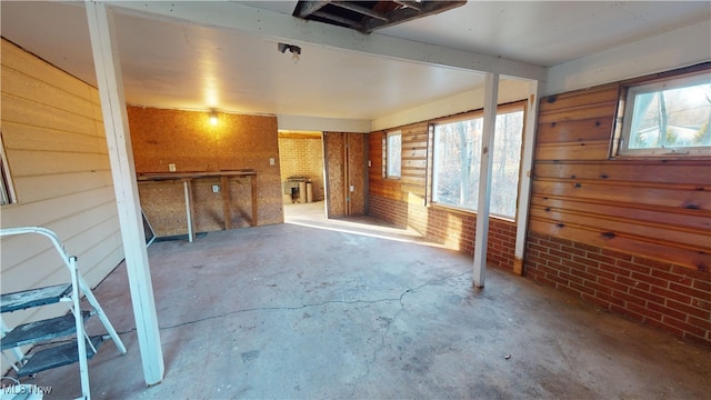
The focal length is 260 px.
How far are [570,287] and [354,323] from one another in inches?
88.5

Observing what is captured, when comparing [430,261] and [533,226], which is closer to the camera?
[533,226]

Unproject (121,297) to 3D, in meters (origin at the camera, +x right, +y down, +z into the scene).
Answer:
(-2.42, 1.01, 2.71)

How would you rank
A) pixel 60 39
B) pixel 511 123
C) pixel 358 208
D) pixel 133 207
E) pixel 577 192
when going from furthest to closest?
pixel 358 208 > pixel 511 123 > pixel 577 192 > pixel 60 39 > pixel 133 207

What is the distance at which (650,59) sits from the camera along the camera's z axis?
206 centimetres

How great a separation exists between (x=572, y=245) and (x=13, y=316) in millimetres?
4646

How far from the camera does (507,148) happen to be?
321cm

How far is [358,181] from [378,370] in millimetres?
4975

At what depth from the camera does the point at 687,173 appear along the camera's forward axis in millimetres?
1922

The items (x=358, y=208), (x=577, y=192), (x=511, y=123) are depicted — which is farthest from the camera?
(x=358, y=208)

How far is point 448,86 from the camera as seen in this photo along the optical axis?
3.33m

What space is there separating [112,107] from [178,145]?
382cm

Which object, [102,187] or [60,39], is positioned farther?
[102,187]

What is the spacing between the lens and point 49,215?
2.24m

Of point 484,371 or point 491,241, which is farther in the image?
point 491,241

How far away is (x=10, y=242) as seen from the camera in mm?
1804

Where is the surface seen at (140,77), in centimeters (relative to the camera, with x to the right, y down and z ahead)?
(-235, -134, 286)

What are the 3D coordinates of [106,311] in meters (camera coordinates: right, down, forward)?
(-2.34, 1.05, 2.45)

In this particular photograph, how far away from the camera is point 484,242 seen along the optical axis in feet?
9.02

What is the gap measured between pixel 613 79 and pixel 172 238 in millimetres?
6268

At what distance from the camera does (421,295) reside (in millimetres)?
2689

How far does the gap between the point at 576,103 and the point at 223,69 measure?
3.50m

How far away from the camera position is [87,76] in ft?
9.36
